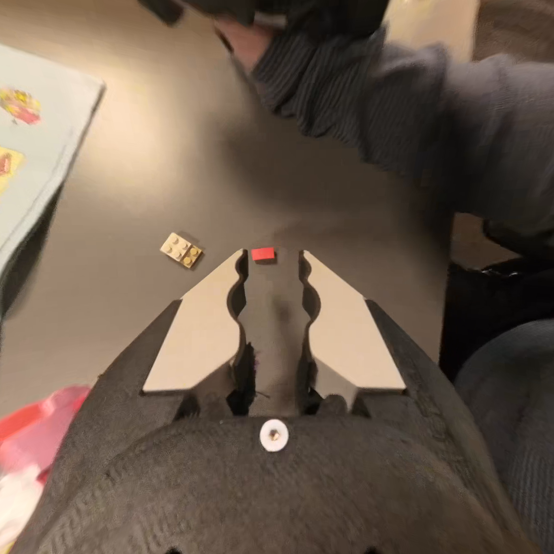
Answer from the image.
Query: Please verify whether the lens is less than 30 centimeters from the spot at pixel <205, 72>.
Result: yes
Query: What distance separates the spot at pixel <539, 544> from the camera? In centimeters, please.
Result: Somewhere near 15.1 centimeters.
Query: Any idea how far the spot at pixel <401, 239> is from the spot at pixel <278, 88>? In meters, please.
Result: ~0.147 meters
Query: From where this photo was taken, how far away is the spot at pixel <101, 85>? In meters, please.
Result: Its depth is about 0.182 meters.
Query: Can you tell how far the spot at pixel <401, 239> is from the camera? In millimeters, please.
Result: I'd estimate 197 millimeters.
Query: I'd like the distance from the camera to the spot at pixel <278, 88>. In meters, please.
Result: Its depth is about 0.156 meters.
